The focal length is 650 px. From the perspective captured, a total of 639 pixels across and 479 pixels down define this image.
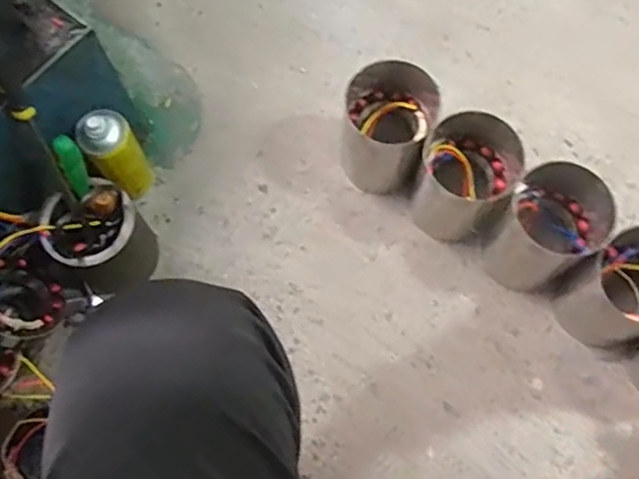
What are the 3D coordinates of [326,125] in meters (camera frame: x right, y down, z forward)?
(0.011, -0.171, 0.971)

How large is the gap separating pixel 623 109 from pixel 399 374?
1.761ft

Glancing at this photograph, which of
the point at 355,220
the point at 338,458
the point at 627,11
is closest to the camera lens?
the point at 338,458

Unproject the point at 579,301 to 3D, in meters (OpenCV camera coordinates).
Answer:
(0.340, 0.081, 0.849)

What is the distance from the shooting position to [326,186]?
3.104 feet

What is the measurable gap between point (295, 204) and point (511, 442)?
1.428 ft

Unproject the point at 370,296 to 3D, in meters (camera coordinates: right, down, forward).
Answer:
(0.070, 0.079, 0.899)

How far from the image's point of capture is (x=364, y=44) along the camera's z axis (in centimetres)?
100.9

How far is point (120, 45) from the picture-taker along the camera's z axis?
0.99 m

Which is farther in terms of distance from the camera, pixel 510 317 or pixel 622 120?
pixel 622 120

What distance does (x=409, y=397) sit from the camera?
2.800 ft

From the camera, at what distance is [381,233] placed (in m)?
0.91

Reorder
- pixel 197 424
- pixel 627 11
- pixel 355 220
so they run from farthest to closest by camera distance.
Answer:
pixel 627 11
pixel 355 220
pixel 197 424

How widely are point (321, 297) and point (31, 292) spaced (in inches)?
15.10

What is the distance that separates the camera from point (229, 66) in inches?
39.68

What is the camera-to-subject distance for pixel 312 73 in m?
1.00

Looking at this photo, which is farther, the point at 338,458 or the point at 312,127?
the point at 312,127

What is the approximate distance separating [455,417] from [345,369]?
15.6cm

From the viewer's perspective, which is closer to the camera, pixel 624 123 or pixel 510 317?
pixel 510 317

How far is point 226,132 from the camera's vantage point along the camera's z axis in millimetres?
973

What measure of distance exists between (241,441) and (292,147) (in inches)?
25.39

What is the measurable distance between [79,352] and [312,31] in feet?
2.54

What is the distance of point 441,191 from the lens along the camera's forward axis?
851mm
